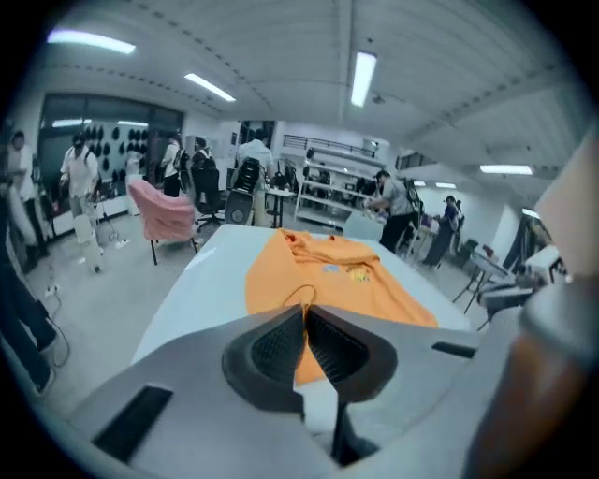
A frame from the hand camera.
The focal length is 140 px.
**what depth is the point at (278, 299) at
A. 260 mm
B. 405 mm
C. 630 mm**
A

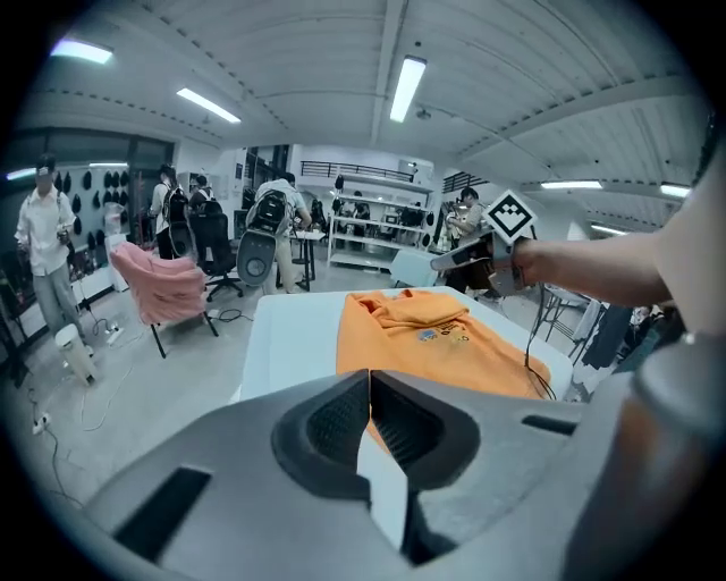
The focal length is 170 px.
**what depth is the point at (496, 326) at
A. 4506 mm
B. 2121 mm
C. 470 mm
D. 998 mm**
C

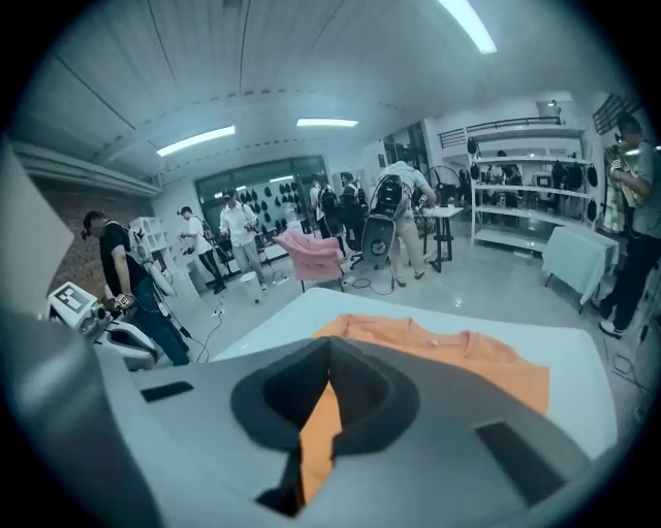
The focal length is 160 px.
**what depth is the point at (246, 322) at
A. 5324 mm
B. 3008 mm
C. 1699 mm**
C

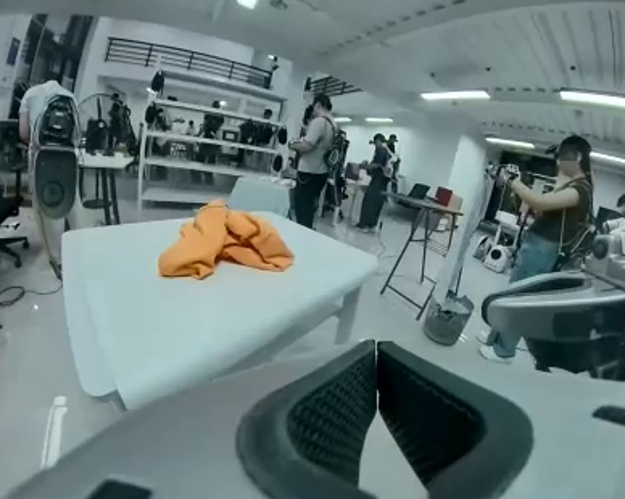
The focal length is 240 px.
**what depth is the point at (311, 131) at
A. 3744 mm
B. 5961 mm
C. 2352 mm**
C

